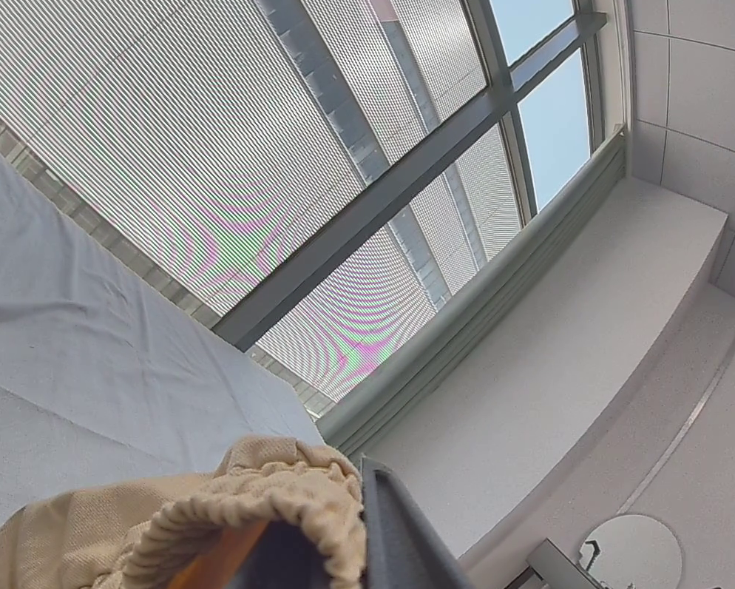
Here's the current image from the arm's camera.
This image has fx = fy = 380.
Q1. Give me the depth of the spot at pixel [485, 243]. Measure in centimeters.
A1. 203.6 centimeters

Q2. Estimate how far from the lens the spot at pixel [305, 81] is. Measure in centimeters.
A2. 114.7 centimeters

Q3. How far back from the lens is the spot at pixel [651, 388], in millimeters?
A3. 2206 millimeters

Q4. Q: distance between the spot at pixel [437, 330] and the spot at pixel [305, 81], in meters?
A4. 1.285 meters

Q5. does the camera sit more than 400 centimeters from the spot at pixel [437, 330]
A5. no

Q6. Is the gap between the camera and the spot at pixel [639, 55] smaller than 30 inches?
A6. no

